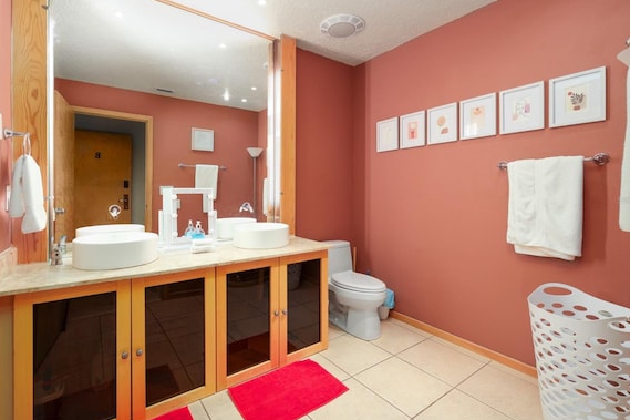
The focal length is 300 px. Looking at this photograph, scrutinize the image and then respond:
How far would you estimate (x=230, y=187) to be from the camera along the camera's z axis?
7.67 feet

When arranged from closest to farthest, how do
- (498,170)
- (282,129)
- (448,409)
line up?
(448,409)
(498,170)
(282,129)

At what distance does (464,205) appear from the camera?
2267mm

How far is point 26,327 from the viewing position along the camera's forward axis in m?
1.22

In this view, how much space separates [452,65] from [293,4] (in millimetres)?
1272

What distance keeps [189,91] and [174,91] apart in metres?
0.11

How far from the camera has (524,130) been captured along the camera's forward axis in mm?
1945

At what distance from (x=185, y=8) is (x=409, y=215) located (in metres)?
2.34

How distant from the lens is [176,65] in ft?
6.72

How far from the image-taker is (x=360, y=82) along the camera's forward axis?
2962 mm

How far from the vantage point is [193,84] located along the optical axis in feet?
6.96

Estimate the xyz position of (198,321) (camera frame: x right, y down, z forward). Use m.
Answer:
(-0.65, 0.62, 1.64)

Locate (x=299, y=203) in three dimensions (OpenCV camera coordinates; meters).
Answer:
(-0.15, -0.06, 2.71)

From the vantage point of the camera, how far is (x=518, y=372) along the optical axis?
201 centimetres

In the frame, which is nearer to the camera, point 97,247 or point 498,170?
point 97,247

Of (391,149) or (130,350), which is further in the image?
(391,149)

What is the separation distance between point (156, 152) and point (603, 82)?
2682mm

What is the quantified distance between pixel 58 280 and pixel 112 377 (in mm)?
542

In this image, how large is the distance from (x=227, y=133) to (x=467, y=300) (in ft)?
7.31

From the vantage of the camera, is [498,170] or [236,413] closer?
[236,413]

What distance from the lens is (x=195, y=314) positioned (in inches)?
64.4

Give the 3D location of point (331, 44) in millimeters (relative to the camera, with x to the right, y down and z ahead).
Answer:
(143, -1460, 2572)

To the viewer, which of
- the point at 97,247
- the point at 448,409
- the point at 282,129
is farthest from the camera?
the point at 282,129
